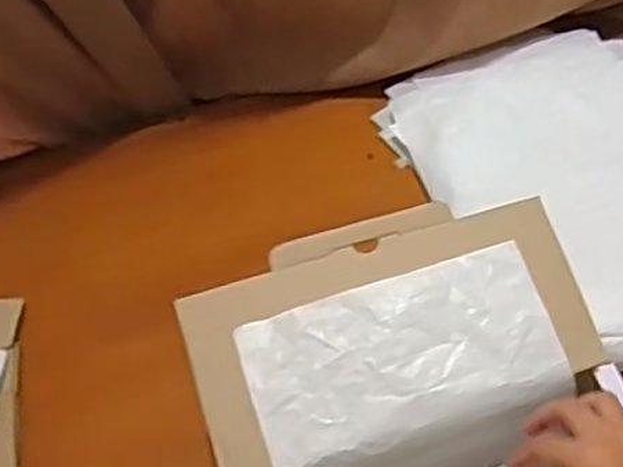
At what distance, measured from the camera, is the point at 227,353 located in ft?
2.00

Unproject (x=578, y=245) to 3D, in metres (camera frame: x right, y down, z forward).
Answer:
(0.253, 0.009, 0.753)

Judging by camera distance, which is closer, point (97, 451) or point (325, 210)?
point (97, 451)

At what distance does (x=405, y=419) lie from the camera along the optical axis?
566 millimetres

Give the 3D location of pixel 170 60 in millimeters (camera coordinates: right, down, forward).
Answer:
(-139, -185, 983)

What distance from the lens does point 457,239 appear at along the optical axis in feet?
2.04

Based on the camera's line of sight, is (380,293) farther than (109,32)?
No

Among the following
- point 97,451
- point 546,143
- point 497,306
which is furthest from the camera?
point 546,143

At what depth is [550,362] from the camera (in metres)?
0.57

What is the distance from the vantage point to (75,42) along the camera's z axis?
907 millimetres

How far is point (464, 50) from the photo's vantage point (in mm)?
908

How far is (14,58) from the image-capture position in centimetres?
90.6

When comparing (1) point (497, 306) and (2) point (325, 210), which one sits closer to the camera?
(1) point (497, 306)

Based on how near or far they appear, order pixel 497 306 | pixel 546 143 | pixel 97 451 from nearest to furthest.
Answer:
pixel 497 306 < pixel 97 451 < pixel 546 143

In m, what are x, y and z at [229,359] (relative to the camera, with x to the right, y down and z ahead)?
(-0.052, 0.090, 0.607)

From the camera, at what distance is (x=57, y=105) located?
0.97 m

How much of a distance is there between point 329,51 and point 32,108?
308 millimetres

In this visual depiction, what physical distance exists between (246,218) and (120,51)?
21.1 cm

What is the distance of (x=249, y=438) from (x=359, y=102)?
0.48m

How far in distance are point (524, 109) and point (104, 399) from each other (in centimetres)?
49.1

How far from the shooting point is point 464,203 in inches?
32.09

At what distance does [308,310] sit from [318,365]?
4.1 centimetres

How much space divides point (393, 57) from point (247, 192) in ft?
0.71
